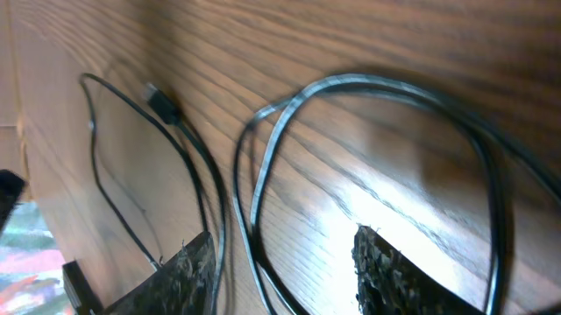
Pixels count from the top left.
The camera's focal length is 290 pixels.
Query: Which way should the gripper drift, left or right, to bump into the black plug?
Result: Left
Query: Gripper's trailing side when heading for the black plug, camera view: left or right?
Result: Right
